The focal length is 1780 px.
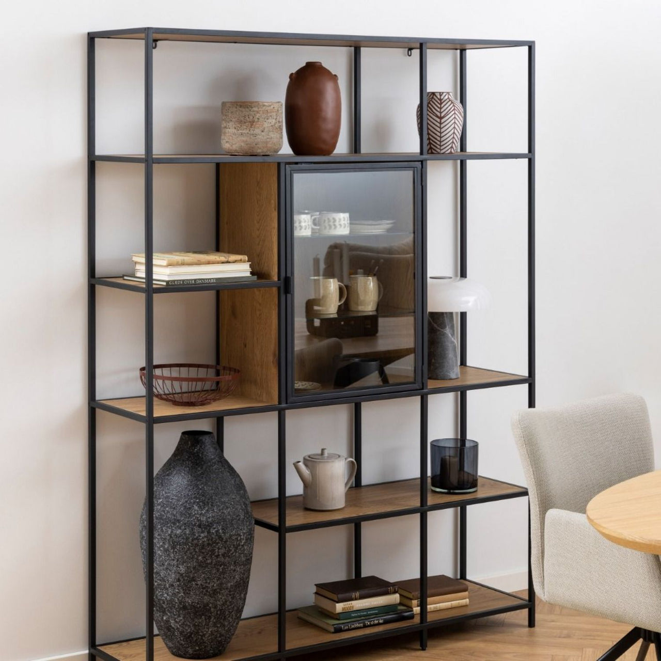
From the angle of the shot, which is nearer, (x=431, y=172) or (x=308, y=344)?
(x=308, y=344)

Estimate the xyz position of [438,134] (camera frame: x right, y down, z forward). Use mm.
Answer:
(346, -630, 5727)

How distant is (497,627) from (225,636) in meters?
1.27

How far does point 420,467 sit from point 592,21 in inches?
72.5

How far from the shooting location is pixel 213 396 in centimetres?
511

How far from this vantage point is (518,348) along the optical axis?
21.6 ft

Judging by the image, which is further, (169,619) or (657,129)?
(657,129)

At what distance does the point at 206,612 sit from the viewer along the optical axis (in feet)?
16.6

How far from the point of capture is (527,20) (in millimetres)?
6428

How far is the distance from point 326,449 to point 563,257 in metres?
1.44

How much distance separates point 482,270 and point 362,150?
2.49 feet

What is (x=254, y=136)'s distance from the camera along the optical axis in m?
5.09

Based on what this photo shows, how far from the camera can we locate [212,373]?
219 inches

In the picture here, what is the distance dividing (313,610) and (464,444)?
83 centimetres

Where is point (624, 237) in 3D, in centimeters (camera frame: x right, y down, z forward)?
(115, -36, 695)

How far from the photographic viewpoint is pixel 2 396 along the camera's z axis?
5.08 meters

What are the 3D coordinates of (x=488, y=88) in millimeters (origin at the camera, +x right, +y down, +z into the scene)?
(562, -861, 6330)

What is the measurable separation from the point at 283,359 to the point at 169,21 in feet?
3.55

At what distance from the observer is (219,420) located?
5.53 metres

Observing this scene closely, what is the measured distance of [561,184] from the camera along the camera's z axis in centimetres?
665
